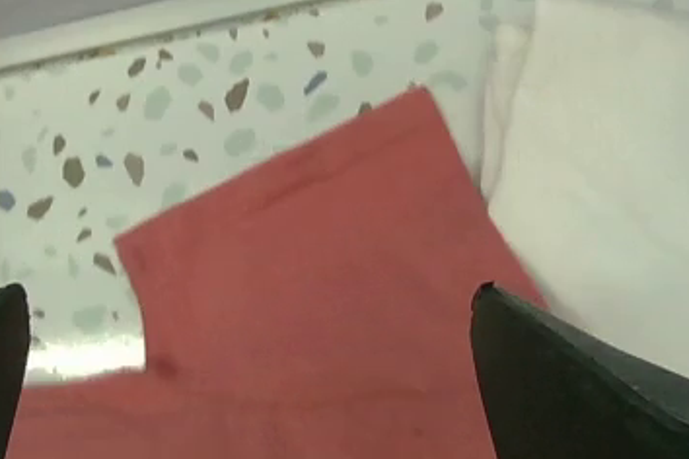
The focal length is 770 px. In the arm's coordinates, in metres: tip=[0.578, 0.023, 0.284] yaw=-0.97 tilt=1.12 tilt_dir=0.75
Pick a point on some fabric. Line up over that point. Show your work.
Fabric: at (678, 187)
Where the gripper would land: (392, 356)
Offset right in the image ≈ 0.126 m
Offset up in the image ≈ 0.067 m
Image right, in the arm's axes = (cos(yaw), sin(yaw)) = (cos(-0.97), sin(-0.97)) = (0.565, -0.825)
Image up, in the arm's axes = (-sin(yaw), cos(yaw)) = (0.825, 0.565)
Move = offset right · image right + offset up · image up = 0.126 · (0.565, -0.825) + 0.067 · (0.825, 0.565) = (0.126, -0.066) m
Target = tip + move = (0.578, 0.023) + (0.126, -0.066) = (0.704, -0.043) m
Length of the move = √(0.126² + (-0.066)²) = 0.142 m
Lined up to begin with (within 0.02 m)? 0.142 ≥ 0.02, so no
